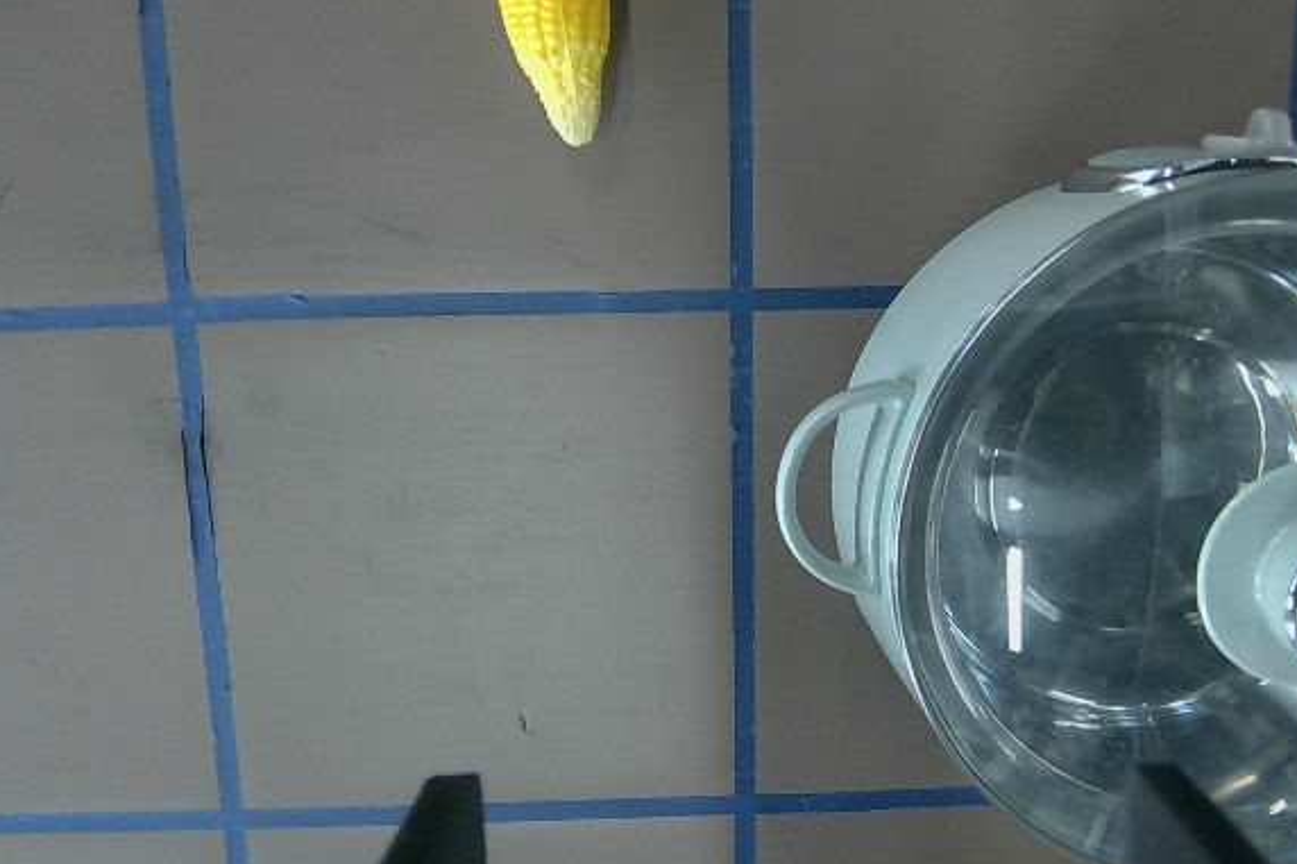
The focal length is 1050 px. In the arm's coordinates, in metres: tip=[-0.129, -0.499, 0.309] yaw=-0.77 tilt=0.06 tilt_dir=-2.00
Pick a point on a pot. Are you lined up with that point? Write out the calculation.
Pot: pixel (1132, 425)
Where the gripper would land: (728, 434)
Offset right in the image ~ 0.162 m
Offset up in the image ~ 0.010 m
Image right, in the arm's axes = (cos(yaw), sin(yaw)) = (cos(-0.77), sin(-0.77)) = (0.718, -0.696)
Image up, in the arm's axes = (-sin(yaw), cos(yaw)) = (0.696, 0.718)
Move = offset right * image right + offset up * image up = 0.162 * (0.718, -0.696) + 0.010 * (0.696, 0.718) = (0.123, -0.106) m
Goal = tip + move = (-0.129, -0.499) + (0.123, -0.106) = (-0.006, -0.605) m
Length of the move = sqrt(0.123**2 + (-0.106)**2) = 0.162 m
Lined up (within 0.02 m)? 0.162 >= 0.02, so no
